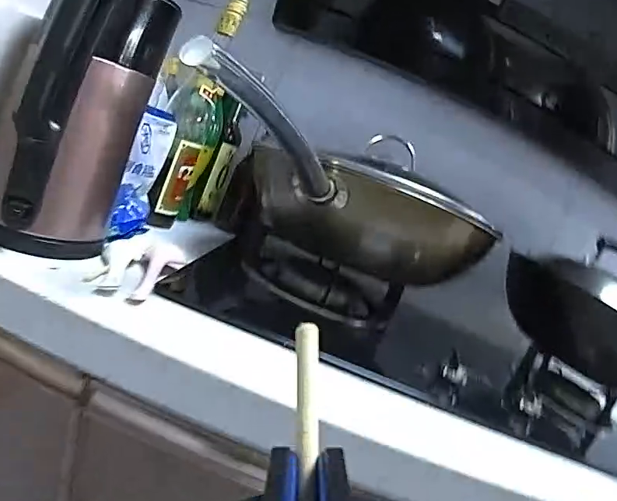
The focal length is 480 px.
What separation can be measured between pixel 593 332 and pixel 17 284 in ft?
1.980

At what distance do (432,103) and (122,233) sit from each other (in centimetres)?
59.0

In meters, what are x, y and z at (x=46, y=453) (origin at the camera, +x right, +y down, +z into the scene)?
(-0.232, 0.167, 0.344)

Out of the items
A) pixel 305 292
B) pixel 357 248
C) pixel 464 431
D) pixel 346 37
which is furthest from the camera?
pixel 346 37

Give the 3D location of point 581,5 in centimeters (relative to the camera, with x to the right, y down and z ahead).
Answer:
(38.7, -37.5, 54.8)

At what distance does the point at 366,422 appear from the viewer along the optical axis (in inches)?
13.13

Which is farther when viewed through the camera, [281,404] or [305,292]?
[305,292]

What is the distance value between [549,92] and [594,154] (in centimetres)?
14.9

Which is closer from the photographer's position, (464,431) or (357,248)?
(464,431)

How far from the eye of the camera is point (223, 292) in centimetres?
47.2

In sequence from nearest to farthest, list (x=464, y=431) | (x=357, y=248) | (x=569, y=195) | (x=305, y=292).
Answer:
(x=464, y=431)
(x=357, y=248)
(x=305, y=292)
(x=569, y=195)

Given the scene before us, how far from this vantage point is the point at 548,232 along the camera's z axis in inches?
33.37

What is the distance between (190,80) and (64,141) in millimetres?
303

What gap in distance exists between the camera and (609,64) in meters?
0.607

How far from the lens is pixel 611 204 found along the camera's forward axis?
825 mm

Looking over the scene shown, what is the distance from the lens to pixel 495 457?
353 mm

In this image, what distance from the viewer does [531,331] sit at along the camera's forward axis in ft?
1.962

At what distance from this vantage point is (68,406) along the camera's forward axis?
33.4cm

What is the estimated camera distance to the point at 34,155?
0.343m

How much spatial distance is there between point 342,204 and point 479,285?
0.523 metres

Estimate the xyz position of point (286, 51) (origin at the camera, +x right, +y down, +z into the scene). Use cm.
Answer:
(-3.9, -37.2, 83.6)

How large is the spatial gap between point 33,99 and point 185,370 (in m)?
0.231
